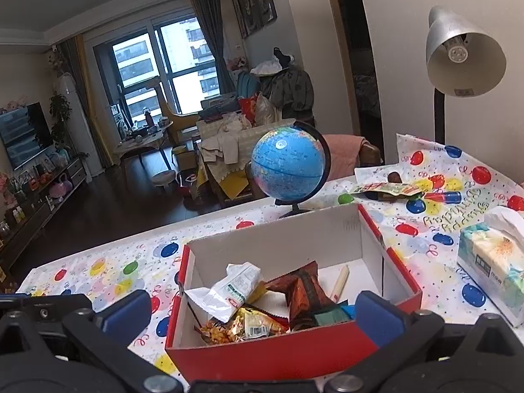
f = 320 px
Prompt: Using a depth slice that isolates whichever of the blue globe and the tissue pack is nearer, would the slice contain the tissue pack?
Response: Yes

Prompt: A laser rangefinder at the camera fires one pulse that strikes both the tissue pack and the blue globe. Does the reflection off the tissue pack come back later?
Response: No

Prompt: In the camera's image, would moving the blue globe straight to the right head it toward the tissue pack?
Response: Yes

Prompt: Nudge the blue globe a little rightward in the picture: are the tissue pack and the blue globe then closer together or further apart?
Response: Closer together

